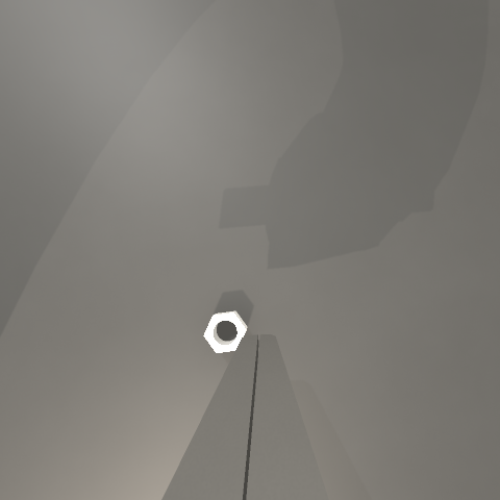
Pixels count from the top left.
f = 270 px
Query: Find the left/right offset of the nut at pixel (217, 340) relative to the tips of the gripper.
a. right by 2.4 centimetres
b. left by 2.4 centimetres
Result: b
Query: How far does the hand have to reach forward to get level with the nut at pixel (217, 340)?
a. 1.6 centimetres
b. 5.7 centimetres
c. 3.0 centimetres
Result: a
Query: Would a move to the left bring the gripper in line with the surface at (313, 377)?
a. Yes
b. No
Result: b
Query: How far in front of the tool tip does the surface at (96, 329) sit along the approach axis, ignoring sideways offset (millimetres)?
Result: 22 millimetres
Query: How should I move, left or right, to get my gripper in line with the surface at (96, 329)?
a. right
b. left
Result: b
